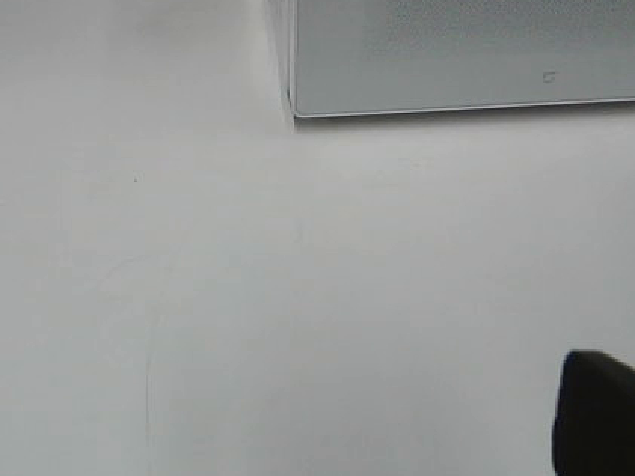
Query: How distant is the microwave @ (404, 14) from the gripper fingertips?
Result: 408 millimetres.
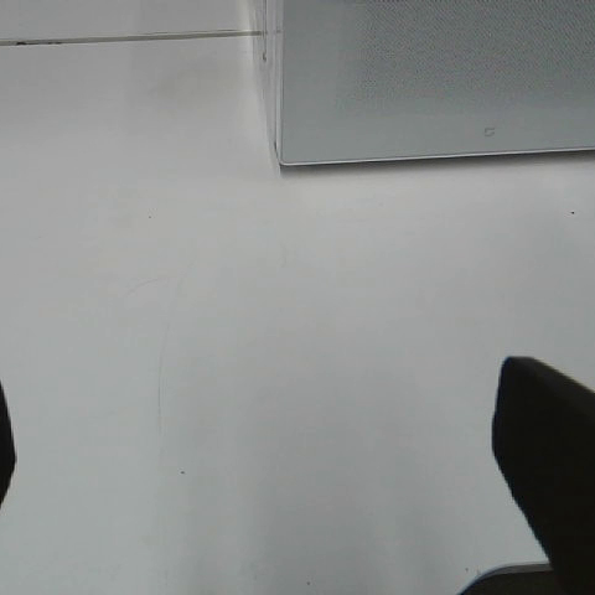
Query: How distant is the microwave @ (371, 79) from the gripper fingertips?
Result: 408 millimetres.
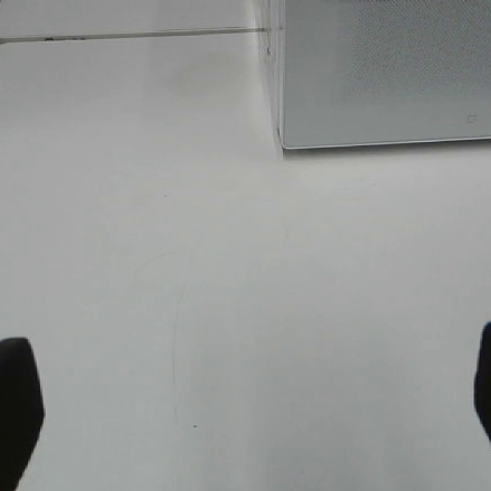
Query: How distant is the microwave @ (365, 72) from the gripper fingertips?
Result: 409 millimetres.
